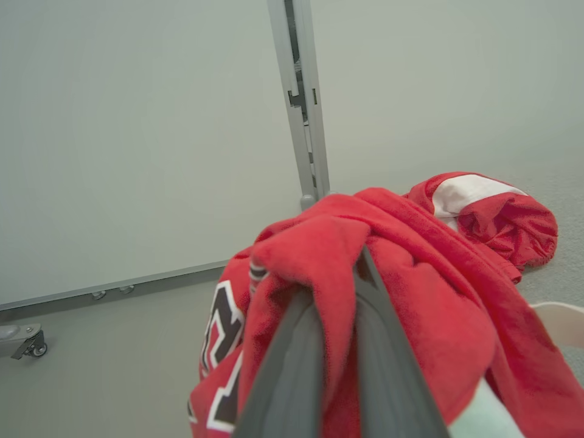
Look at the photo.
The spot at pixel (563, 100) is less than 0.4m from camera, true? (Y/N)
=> N.
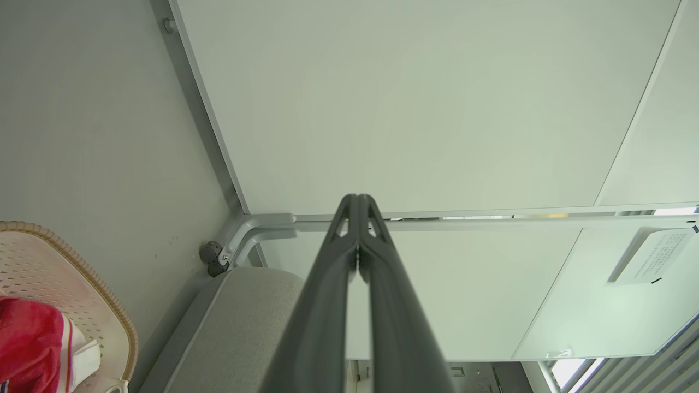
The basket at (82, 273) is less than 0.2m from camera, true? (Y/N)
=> N.
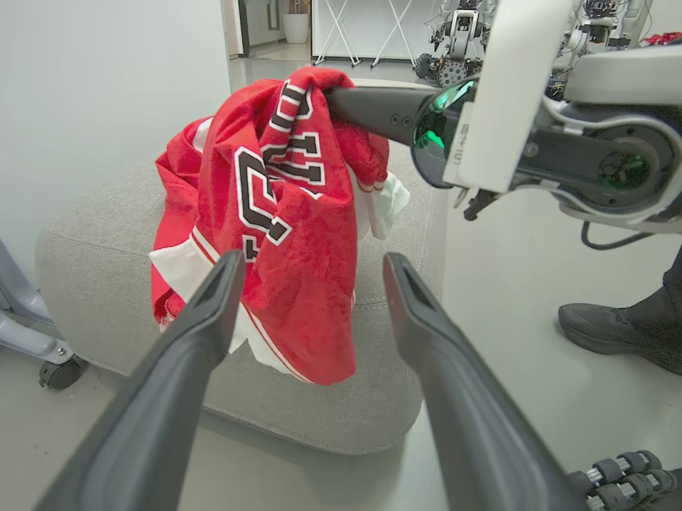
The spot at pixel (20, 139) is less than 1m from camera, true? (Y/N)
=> Y.
